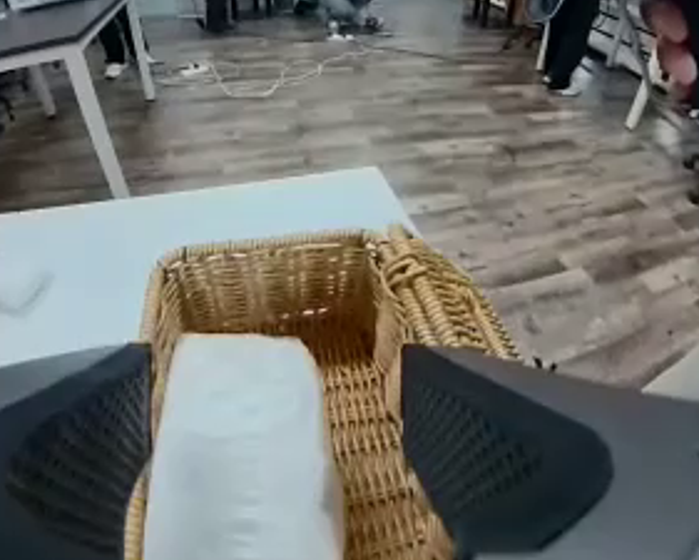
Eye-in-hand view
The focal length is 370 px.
Operator: At what distance from the camera does the woven wicker basket located at x=334, y=284 appear?
Robot: Maybe 24cm.
Operator: What's the distance to point x=466, y=245 from the camera position?
Robot: Estimated at 142cm.
Operator: How far do you reckon the white tissue pack located at x=240, y=479 is from the woven wicker basket located at x=334, y=284?
Robot: My estimate is 14cm.
Operator: What's the z-distance of the white tissue pack located at x=240, y=479 from the camera?
Robot: Close to 12cm.
Operator: quick q: point x=570, y=255 under 300cm from the cam? (yes/no)
Robot: Yes
